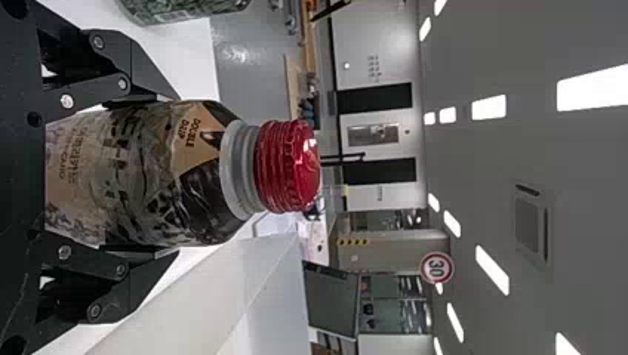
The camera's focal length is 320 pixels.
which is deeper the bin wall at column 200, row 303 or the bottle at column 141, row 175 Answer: The bin wall, I'd say.
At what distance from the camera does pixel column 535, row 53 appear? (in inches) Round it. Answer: Around 120 in.
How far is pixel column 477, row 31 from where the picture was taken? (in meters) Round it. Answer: Looks like 4.24 m.
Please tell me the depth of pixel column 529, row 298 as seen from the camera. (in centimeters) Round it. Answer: Around 347 cm.
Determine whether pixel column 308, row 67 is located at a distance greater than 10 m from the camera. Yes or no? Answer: No.
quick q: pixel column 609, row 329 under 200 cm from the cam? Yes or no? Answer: No.
